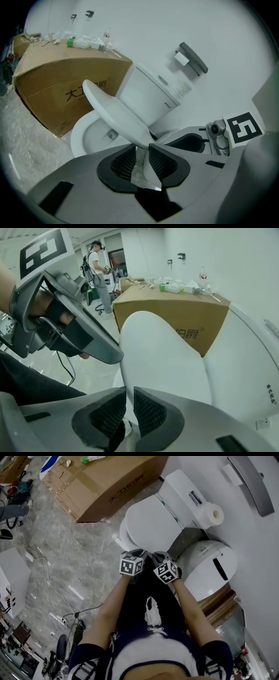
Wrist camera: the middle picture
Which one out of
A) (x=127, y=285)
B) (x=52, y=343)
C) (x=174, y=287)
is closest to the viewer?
(x=52, y=343)

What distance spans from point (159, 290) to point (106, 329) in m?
1.105

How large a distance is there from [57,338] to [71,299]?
0.216 feet

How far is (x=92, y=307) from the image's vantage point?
250.9 centimetres

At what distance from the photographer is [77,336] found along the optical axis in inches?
2.98

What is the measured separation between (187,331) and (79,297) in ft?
2.001

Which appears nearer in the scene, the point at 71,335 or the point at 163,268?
the point at 71,335

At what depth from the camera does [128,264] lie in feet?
9.143

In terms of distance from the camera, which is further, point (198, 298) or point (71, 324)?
point (198, 298)

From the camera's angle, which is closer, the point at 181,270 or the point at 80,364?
the point at 80,364

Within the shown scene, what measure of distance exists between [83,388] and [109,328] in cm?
104.7

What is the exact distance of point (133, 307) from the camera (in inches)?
19.75

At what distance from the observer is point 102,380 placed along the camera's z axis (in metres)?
0.765

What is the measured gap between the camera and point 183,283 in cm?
64.0

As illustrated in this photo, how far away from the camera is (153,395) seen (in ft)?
0.264

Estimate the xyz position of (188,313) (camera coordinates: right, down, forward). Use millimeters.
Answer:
(291, -156, 478)

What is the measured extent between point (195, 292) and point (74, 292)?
762 mm

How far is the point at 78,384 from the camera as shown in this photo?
0.722 metres

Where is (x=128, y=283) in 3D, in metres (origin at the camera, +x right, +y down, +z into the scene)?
(-0.290, -1.716, 2.381)

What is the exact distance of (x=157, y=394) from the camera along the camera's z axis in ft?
0.272

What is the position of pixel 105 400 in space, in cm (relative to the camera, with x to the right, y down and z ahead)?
(-3.0, 5.5, 6.5)

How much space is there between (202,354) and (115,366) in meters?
0.838

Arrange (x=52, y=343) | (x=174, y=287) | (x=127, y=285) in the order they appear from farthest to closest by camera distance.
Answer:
(x=127, y=285) → (x=174, y=287) → (x=52, y=343)
